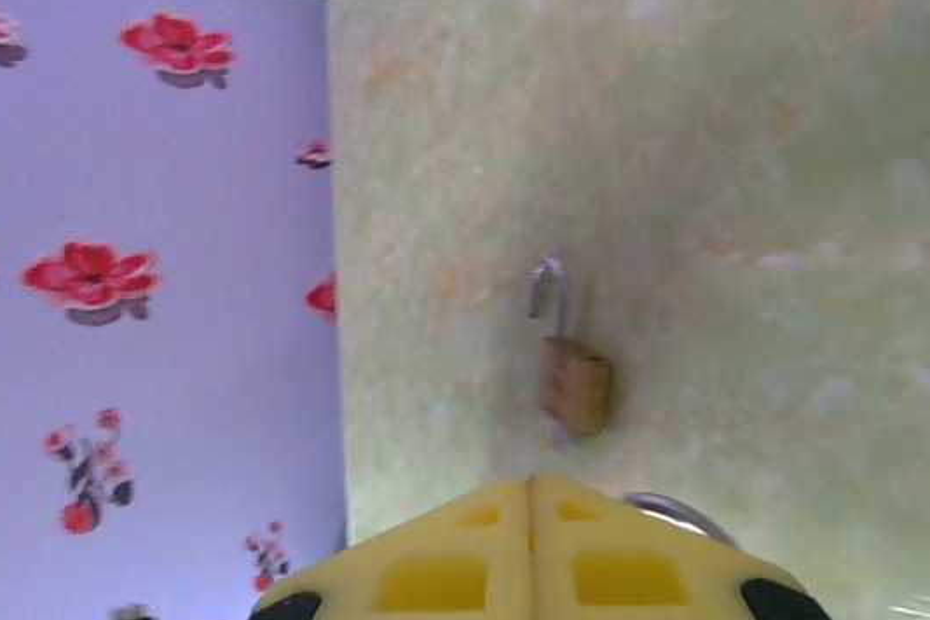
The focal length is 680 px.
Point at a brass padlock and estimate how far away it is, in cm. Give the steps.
Location: (574, 378)
Opposite edges: (563, 266), (579, 435)
Size in pixels = √((579 - 563)² + (435 - 266)²) = 170 px
Real size ≈ 9.3 cm
Depth = focal length · real size / size in pixels = 680 · 9.3 / 170 = 37.2 cm
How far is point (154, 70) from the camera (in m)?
0.748
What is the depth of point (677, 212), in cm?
31.5
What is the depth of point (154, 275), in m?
0.713
